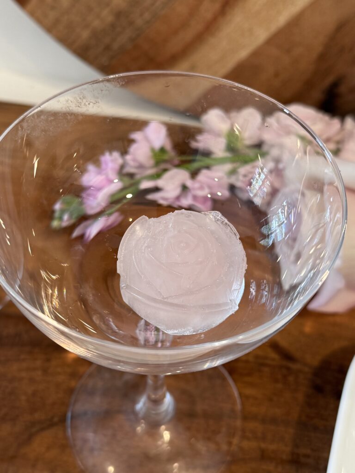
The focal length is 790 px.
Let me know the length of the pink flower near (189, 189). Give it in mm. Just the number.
36

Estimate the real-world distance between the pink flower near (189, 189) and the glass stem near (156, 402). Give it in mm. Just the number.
89

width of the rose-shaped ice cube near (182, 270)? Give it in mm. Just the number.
47

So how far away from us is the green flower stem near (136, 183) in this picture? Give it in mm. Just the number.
330

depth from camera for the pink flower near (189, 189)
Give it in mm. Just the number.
331

